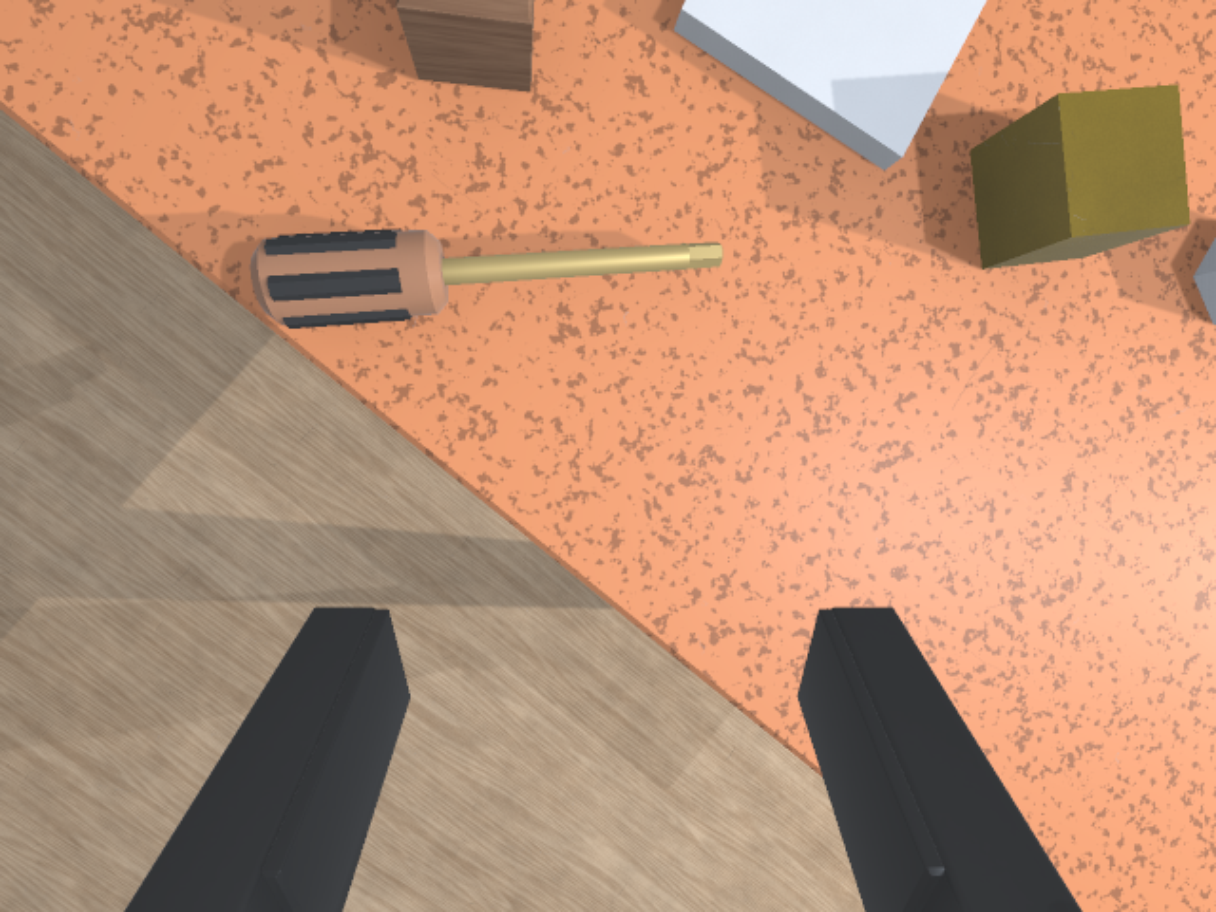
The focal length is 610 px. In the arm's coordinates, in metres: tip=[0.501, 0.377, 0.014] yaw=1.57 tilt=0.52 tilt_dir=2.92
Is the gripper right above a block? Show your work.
Block: pixel (1082, 177)
Where the gripper would land: (566, 544)
Gap right in the picture ≈ 0.140 m
Gap up in the picture ≈ 0.105 m
Picture right, in the arm's axes = (cos(yaw), sin(yaw)) = (cos(1.57), sin(1.57)) = (0.001, 1.000)
Picture up, in the arm's axes = (-sin(yaw), cos(yaw)) = (-1.000, 0.001)
Move = gap right × picture right + gap up × picture up = 0.140 × (0.001, 1.000) + 0.105 × (-1.000, 0.001) = (-0.105, 0.140) m
New position = tip + move = (0.501, 0.377) + (-0.105, 0.140) = (0.396, 0.517) m
Length of the move = √((-0.105)² + 0.140²) = 0.175 m
Lined up (within 0.02 m)? 0.175 ≥ 0.02, so no
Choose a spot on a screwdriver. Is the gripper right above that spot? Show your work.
Screwdriver: pixel (418, 272)
Where the gripper would land: (566, 544)
Gap right in the picture ≈ -0.039 m
Gap up in the picture ≈ 0.075 m
Picture right, in the arm's axes = (cos(yaw), sin(yaw)) = (cos(1.57), sin(1.57)) = (0.001, 1.000)
Picture up, in the arm's axes = (-sin(yaw), cos(yaw)) = (-1.000, 0.001)
Move = gap right × picture right + gap up × picture up = -0.039 × (0.001, 1.000) + 0.075 × (-1.000, 0.001) = (-0.075, -0.039) m
New position = tip + move = (0.501, 0.377) + (-0.075, -0.039) = (0.426, 0.338) m
Length of the move = √((-0.075)² + (-0.039)²) = 0.085 m
Lined up (within 0.02 m)? 0.085 ≥ 0.02, so no
